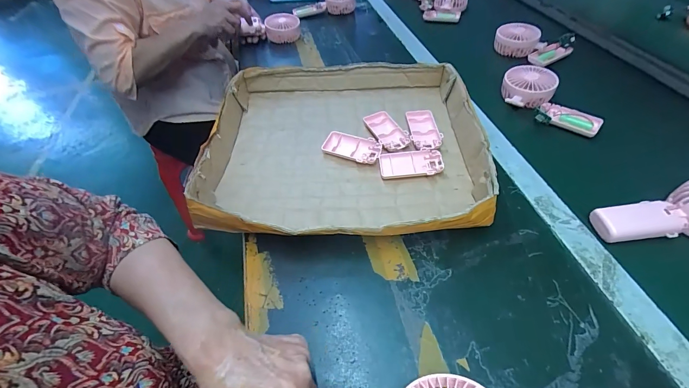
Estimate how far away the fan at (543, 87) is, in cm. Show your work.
Edge pixels: (505, 73), (600, 128)
Actual size ~ 19.3 cm
Size in pixels = sqrt((600 - 505)**2 + (128 - 73)**2) = 110 px
Focal length ~ 310 px
Depth = focal length * actual size / size in pixels = 310 * 19.3 / 110 = 54.4 cm
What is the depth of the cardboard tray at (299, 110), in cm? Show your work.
Edge pixels: (188, 177), (497, 177)
Actual size ~ 48.6 cm
Size in pixels = 497 - 188 = 309 px
Depth = focal length * actual size / size in pixels = 310 * 48.6 / 309 = 48.8 cm
